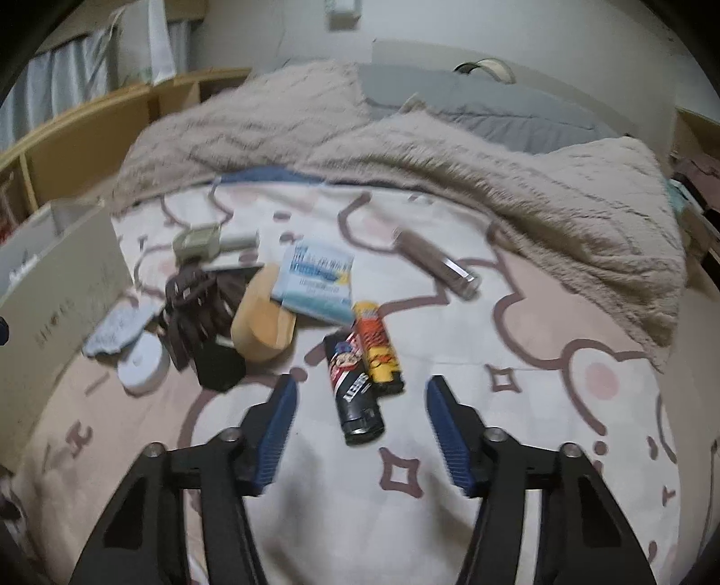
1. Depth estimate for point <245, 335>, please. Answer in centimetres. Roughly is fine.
17 centimetres
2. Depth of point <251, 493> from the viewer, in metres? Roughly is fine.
0.06 metres
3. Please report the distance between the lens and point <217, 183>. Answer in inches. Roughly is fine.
17 inches
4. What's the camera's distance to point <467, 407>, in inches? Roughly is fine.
3 inches
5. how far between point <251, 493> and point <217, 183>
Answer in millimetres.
522 millimetres
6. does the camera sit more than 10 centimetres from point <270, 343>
yes
